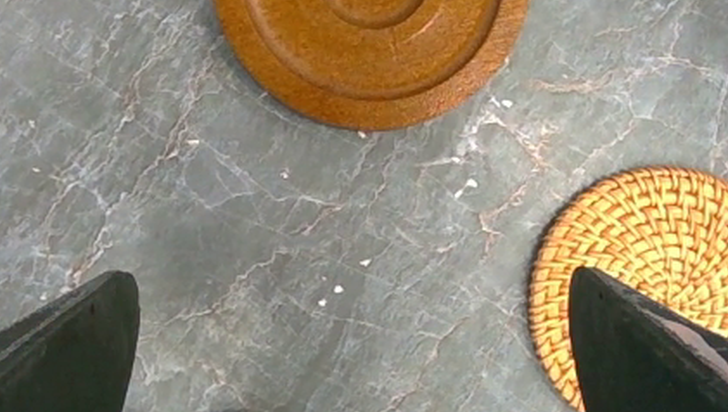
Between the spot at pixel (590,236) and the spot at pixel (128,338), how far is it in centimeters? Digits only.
17.9

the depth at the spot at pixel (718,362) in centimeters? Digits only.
9.6

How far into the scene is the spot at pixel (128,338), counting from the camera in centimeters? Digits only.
14.3

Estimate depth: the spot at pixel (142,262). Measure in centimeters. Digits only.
26.1

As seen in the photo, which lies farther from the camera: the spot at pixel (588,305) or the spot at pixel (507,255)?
spot at pixel (507,255)

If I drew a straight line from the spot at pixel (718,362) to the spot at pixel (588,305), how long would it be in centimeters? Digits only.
4.1

